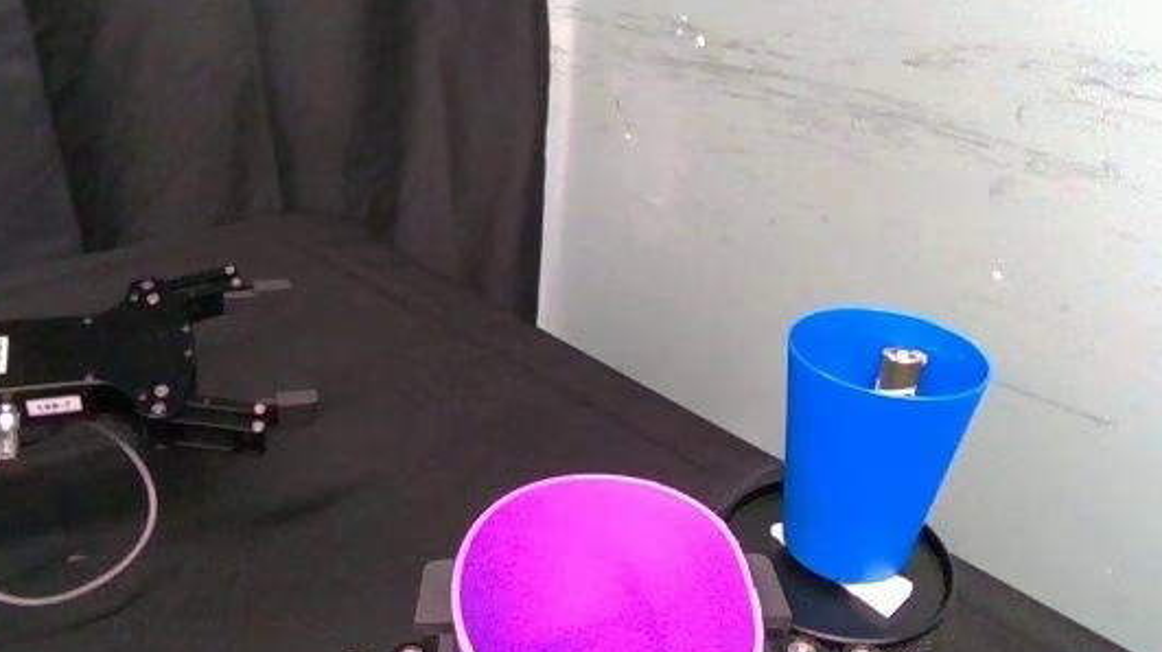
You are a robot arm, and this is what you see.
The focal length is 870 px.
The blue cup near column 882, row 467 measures 5.4 cm across.
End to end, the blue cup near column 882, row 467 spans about 9.6 cm.
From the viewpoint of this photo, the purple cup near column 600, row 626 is 16.8 cm away.
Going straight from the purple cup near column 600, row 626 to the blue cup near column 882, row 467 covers 13.9 cm.
